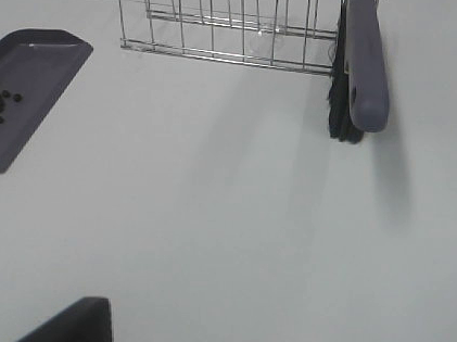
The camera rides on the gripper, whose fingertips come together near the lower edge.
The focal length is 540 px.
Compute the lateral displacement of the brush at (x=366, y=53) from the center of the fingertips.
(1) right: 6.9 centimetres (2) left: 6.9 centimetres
1
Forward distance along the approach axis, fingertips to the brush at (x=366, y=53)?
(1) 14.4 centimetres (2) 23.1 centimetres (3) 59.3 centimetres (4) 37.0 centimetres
4
